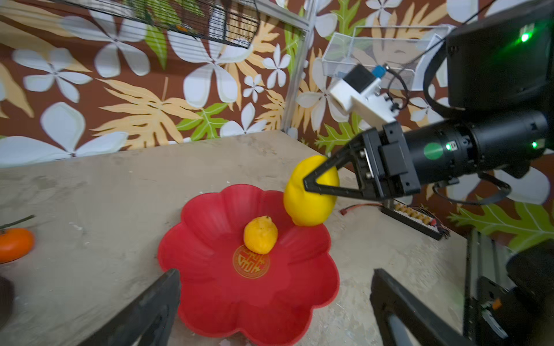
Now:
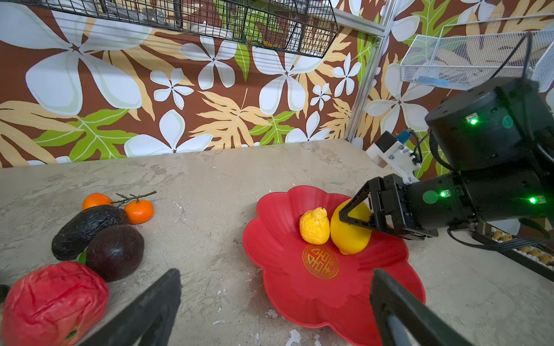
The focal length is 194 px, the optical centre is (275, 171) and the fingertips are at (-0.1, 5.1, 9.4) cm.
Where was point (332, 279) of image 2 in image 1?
[261, 278]
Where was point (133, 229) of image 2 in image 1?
[1, 271]
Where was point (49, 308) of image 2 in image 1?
out of view
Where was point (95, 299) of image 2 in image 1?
out of view
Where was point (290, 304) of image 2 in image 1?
[207, 315]
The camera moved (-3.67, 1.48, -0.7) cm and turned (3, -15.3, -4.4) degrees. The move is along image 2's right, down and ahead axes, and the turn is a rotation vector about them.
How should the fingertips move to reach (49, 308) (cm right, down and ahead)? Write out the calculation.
Same point in image 1: out of view, so can't triangulate
Depth by eye ~ 16.7 cm
Right of the camera ~ -19.5 cm
Down from the camera ~ 11.1 cm
Offset = (right, down, depth) - fingertips = (-19.5, 11.1, 16.7) - (-0.1, 5.1, 9.4) = (-19.4, 6.0, 7.3) cm
Would closing now pinch that exact spot? no
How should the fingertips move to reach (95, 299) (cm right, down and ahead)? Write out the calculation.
Same point in image 1: out of view, so can't triangulate
Depth by eye ~ 19.2 cm
Right of the camera ~ -17.9 cm
Down from the camera ~ 11.9 cm
Offset = (right, down, depth) - fingertips = (-17.9, 11.9, 19.2) - (-0.1, 5.1, 9.4) = (-17.8, 6.8, 9.8) cm
Would closing now pinch that exact spot? no
